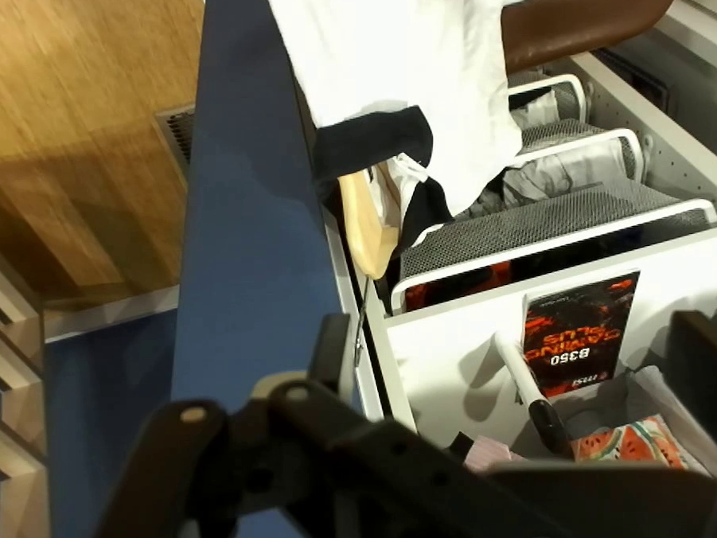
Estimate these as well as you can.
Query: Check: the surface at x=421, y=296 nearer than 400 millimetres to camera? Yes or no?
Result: no
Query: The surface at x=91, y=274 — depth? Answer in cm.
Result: Somewhere near 160.6 centimetres.
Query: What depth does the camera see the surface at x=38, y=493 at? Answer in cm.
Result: 119.0 centimetres or so.
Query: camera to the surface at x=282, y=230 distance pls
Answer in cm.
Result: Somewhere near 52.6 centimetres.
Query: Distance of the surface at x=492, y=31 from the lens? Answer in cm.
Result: Approximately 70.0 centimetres.
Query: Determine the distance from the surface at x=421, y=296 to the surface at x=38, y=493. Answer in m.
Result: The distance is about 0.939 metres.
